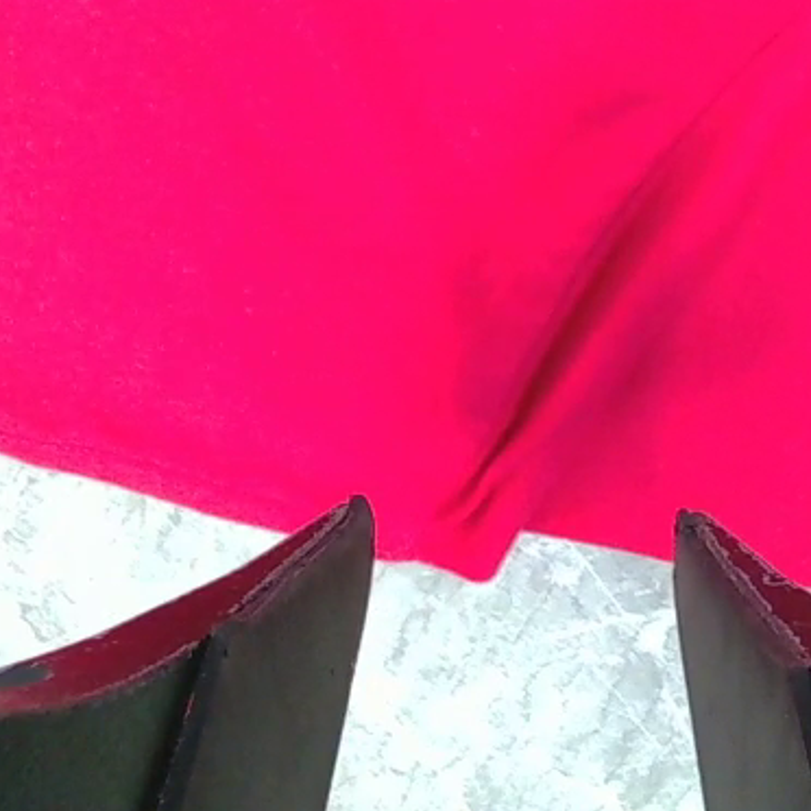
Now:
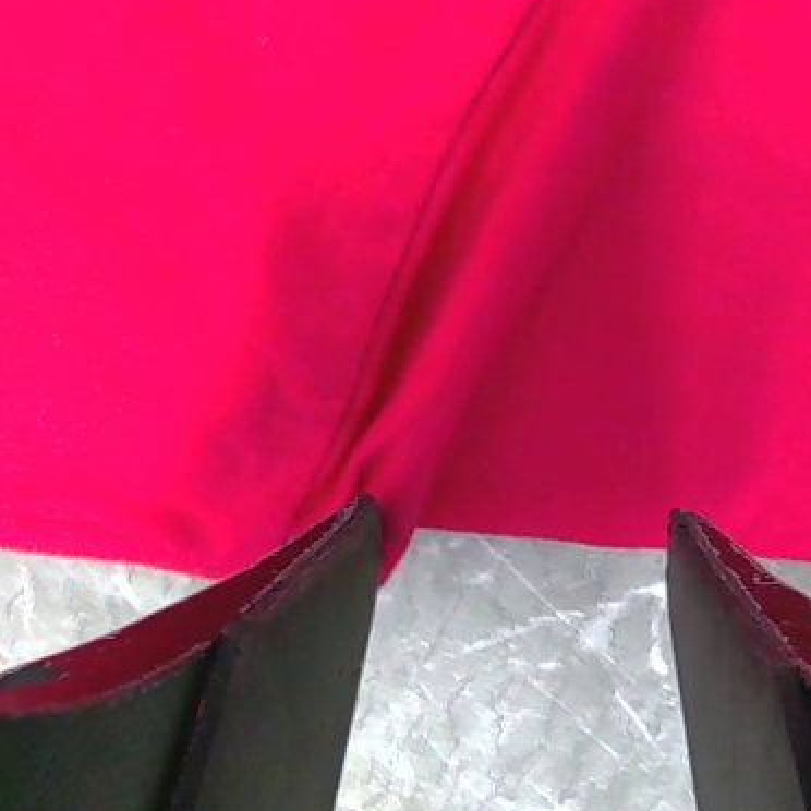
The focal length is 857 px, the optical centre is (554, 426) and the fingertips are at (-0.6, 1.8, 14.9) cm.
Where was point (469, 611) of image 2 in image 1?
[554, 605]
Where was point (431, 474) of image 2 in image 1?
[545, 489]
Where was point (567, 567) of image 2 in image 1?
[637, 577]
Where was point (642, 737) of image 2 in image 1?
[680, 732]
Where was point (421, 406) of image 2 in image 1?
[544, 434]
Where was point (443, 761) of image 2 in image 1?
[514, 735]
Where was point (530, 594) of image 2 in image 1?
[605, 596]
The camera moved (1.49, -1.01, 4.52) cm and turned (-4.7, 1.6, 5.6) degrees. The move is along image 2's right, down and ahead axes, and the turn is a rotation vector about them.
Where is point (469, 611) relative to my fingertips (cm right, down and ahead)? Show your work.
Same point in image 1: (554, 605)
Lens distortion: small
Corrected for the turn = (554, 605) rotated by (4.7, -1.6, -5.6) degrees = (544, 533)
Disparity in y = 533 − 611 = -78 px
Pixels from centre = 533 − 426 = 107 px
Depth = (focal length × move down − pixels from centre × move ahead) ÷ disparity = (857 × (-1.01) − 107 × 4.52) ÷ (-78) = (-865.57 − 483.64) ÷ (-78) = -1349.21 ÷ (-78) = 17.3 cm
Right of the camera = (x − centre x) × depth ÷ focal length = (469 − 554) × 17.3 ÷ 857 = -1.7 cm
Down from the camera = (y − centre y) × depth ÷ focal length = (611 − 426) × 17.3 ÷ 857 = 3.7 cm
Offset = (right, down, depth) − fingertips = (-1.7, 3.7, 17.3) − (-0.6, 1.8, 14.9) = (-1.1, 1.9, 2.4) cm
Between the fingers? no
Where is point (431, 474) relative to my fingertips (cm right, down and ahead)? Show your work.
Same point in image 1: (545, 489)
Lens distortion: small
Corrected for the turn = (545, 489) rotated by (4.7, -1.6, -5.6) degrees = (524, 420)
Disparity in x = 524 − 431 = 93 px
Pixels from centre = 524 − 554 = -30 px
Depth = (focal length × move right − pixels from centre × move ahead) ÷ disparity = (857 × 1.49 − (-30) × 4.52) ÷ 93 = (1276.93 − (-135.6)) ÷ 93 = 1412.53 ÷ 93 = 15.2 cm
Right of the camera = (x − centre x) × depth ÷ focal length = (431 − 554) × 15.2 ÷ 857 = -2.2 cm
Down from the camera = (y − centre y) × depth ÷ focal length = (474 − 426) × 15.2 ÷ 857 = 0.9 cm
Offset = (right, down, depth) − fingertips = (-2.2, 0.9, 15.2) − (-0.6, 1.8, 14.9) = (-1.6, -0.9, 0.3) cm
Between the fingers? maybe
